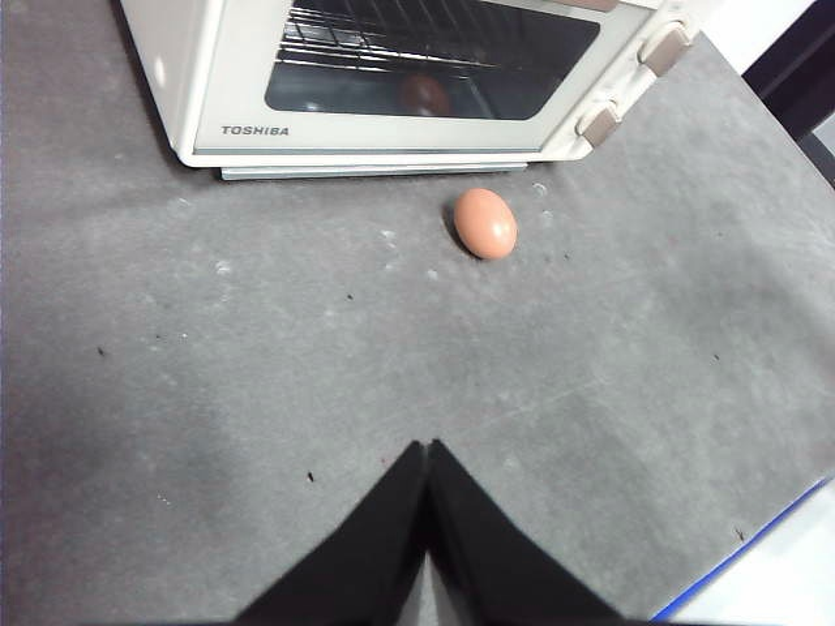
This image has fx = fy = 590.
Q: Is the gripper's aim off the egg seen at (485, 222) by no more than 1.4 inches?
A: nope
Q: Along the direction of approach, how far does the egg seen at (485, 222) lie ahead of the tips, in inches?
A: 13.3 inches
